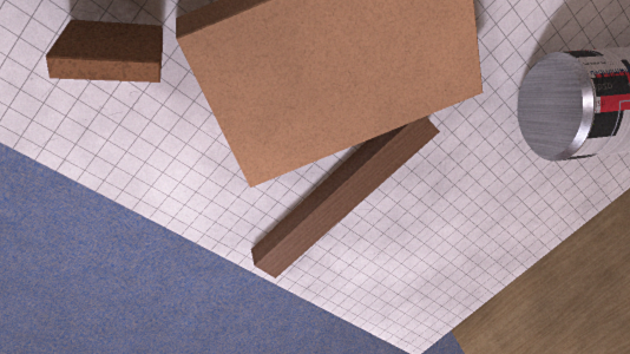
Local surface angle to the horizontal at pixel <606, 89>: 40°
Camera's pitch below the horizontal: 56°
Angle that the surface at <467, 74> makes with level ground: 0°
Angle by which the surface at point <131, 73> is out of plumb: 89°
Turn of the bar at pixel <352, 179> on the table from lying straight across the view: 43°
